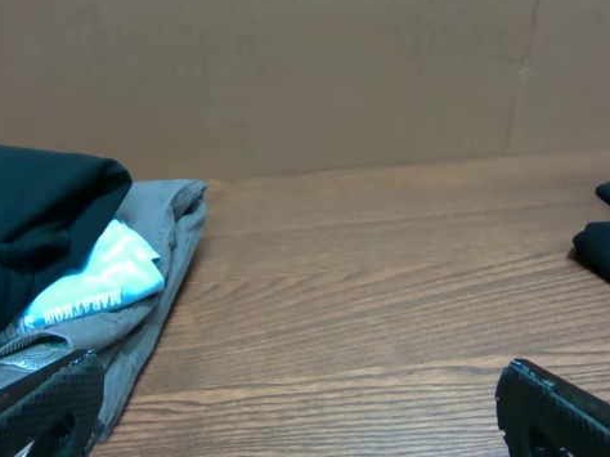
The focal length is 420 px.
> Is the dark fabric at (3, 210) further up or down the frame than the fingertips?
Up
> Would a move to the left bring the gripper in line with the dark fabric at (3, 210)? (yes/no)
Yes
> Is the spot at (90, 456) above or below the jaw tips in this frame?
Below
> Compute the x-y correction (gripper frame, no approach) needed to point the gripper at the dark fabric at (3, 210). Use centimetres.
20.6 cm to the left, 4.2 cm down
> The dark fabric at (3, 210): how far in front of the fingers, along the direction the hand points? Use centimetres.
18.7 cm
